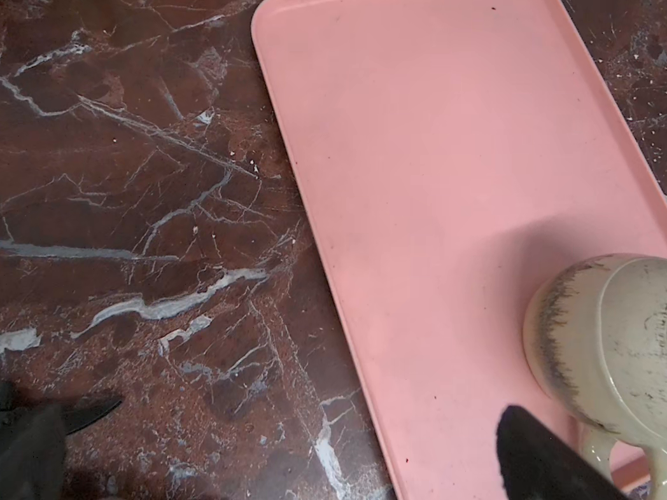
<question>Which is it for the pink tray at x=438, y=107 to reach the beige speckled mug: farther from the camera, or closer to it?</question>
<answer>closer</answer>
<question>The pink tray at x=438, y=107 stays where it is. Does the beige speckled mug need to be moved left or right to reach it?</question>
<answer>left</answer>
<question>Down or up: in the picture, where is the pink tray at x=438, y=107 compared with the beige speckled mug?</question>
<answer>up</answer>
